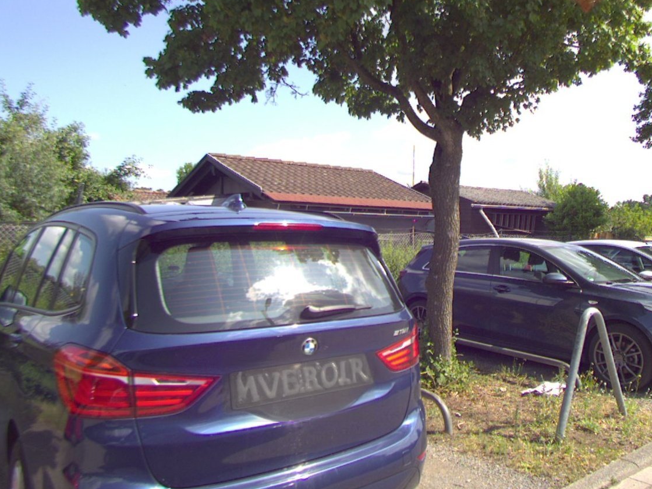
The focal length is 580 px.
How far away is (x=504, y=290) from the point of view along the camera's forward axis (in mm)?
6600

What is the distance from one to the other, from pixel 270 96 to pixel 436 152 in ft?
6.65

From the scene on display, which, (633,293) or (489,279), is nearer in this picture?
(633,293)

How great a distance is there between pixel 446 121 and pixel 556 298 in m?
2.25

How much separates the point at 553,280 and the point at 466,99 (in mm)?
2115

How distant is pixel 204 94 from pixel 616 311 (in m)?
4.50

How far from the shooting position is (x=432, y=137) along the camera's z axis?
5.37 m

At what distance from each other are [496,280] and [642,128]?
12523mm

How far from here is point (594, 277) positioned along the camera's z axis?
5962mm

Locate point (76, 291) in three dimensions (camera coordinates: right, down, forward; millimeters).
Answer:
(-1457, 265, 3574)

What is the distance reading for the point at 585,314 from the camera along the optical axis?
18.9 ft

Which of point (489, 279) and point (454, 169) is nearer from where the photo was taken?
point (454, 169)

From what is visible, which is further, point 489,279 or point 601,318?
point 489,279

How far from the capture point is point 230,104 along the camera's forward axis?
595 cm

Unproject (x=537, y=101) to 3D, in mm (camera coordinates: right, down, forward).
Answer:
(1874, -1217, 4922)

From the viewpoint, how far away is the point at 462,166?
5417mm

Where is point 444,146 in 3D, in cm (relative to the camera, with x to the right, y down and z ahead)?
(114, -89, 539)

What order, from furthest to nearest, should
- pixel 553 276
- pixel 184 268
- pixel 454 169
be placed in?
pixel 553 276, pixel 454 169, pixel 184 268

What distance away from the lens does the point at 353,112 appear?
5.88 metres

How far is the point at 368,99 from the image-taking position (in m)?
5.80

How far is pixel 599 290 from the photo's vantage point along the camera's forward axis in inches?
228

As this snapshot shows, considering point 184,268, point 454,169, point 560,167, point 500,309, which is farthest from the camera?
point 560,167

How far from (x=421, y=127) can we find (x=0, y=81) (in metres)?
15.3
